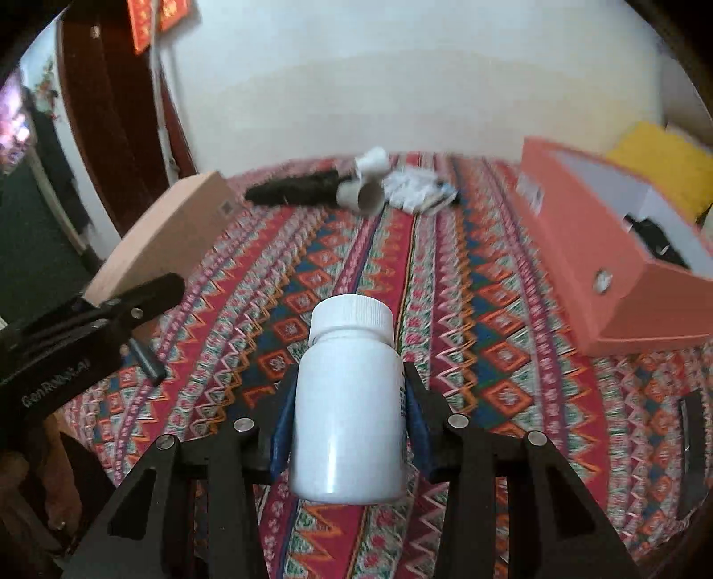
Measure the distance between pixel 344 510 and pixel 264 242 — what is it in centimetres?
36.6

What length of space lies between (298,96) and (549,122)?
728 millimetres

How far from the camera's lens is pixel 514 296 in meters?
0.256

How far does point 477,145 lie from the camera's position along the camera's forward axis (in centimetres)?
61.5

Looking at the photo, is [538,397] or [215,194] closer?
[215,194]

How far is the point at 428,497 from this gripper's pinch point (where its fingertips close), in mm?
112

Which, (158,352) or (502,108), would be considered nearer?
(158,352)

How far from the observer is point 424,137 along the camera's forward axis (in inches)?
25.46

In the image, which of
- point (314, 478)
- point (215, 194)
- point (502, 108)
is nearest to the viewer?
point (314, 478)

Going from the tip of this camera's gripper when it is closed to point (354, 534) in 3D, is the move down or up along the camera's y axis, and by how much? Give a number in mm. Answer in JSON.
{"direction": "down", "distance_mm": 120}

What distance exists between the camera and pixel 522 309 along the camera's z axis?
0.797 feet

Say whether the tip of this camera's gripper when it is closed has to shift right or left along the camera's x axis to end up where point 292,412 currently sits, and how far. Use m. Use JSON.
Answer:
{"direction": "left", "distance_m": 0.021}

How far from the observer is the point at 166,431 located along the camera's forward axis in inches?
7.94

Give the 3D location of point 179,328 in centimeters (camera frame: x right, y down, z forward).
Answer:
(-21.6, 3.5, 29.8)

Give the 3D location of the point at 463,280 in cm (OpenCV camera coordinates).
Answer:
(12.5, -2.3, 28.4)

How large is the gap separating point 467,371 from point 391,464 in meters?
0.161

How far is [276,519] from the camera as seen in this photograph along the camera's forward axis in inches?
5.68

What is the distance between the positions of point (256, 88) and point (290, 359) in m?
0.832

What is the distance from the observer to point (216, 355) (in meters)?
0.261

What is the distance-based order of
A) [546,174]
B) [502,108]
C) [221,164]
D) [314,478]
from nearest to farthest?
[314,478]
[546,174]
[502,108]
[221,164]

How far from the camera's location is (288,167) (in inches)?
26.25

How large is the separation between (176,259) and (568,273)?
13.83 inches

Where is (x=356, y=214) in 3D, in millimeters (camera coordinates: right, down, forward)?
(10, -137, 417)

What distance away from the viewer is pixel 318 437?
3.08 inches

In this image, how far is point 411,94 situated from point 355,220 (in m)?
0.486

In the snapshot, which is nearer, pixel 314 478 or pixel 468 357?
pixel 314 478

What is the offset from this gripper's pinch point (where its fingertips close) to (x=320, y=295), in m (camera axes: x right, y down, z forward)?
(-0.033, -0.043, 0.169)
